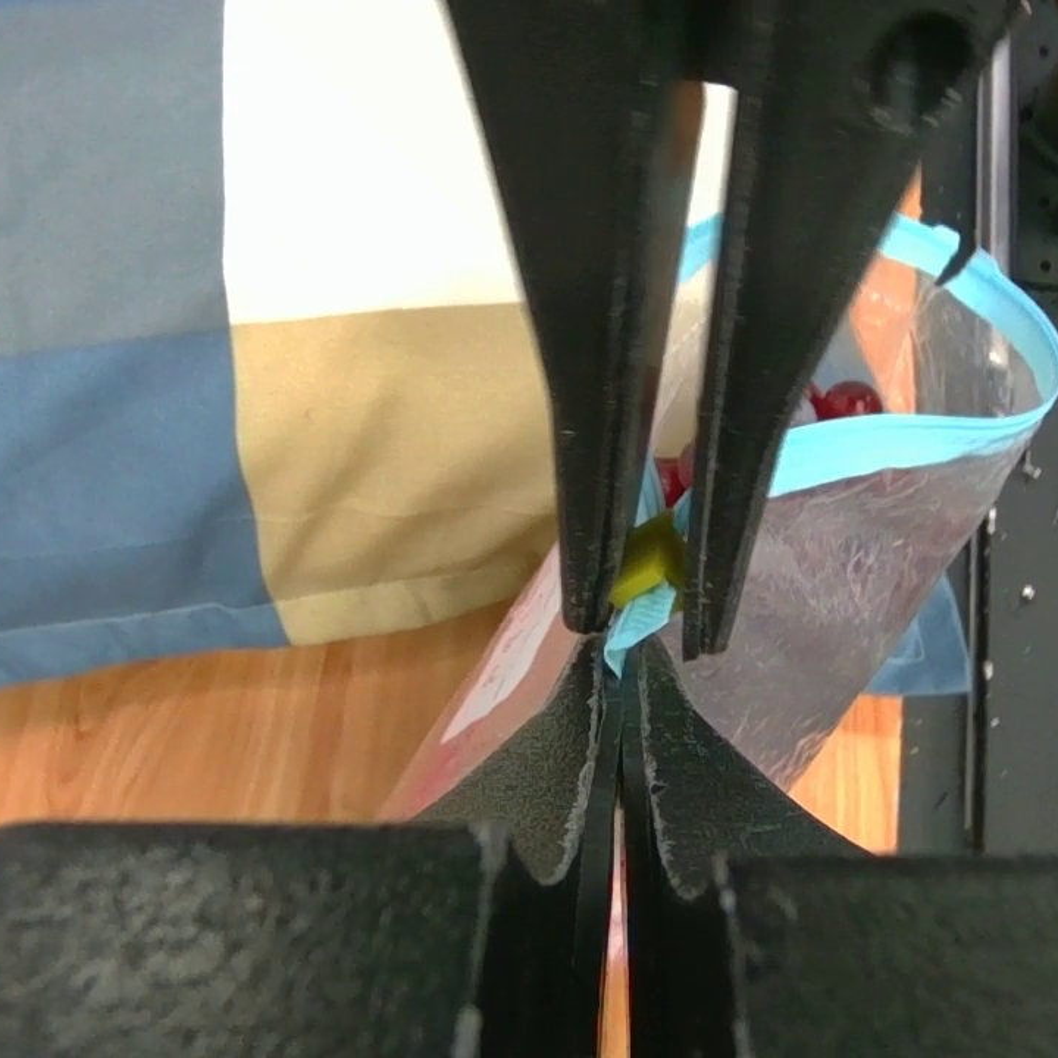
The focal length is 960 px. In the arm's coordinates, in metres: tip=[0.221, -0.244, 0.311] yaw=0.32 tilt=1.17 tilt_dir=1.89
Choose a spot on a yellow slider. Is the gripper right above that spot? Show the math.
Yellow slider: pixel (642, 563)
Spot straight below the gripper: (622, 659)
Offset right in the picture ~ 0.003 m
Offset up in the picture ~ 0.008 m
Picture right, in the arm's axes = (cos(yaw), sin(yaw)) = (cos(0.32), sin(0.32)) = (0.949, 0.315)
Picture up, in the arm's axes = (-sin(yaw), cos(yaw)) = (-0.315, 0.949)
Move = offset right * picture right + offset up * picture up = 0.003 * (0.949, 0.315) + 0.008 * (-0.315, 0.949) = (0.000, 0.009) m
New position = tip + move = (0.221, -0.244) + (0.000, 0.009) = (0.221, -0.235) m
Length of the move = sqrt(0.000**2 + 0.009**2) = 0.009 m
Lined up (within 0.02 m)? 0.009 < 0.02, so yes
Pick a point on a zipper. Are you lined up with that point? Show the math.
Zipper: pixel (888, 440)
Spot straight below the gripper: (622, 659)
Offset right in the picture ~ 0.044 m
Offset up in the picture ~ 0.037 m
Picture right, in the arm's axes = (cos(yaw), sin(yaw)) = (cos(0.32), sin(0.32)) = (0.949, 0.315)
Picture up, in the arm's axes = (-sin(yaw), cos(yaw)) = (-0.315, 0.949)
Move = offset right * picture right + offset up * picture up = 0.044 * (0.949, 0.315) + 0.037 * (-0.315, 0.949) = (0.030, 0.049) m
New position = tip + move = (0.221, -0.244) + (0.030, 0.049) = (0.251, -0.195) m
Length of the move = sqrt(0.030**2 + 0.049**2) = 0.057 m
Lined up (within 0.02 m)? 0.057 >= 0.02, so no
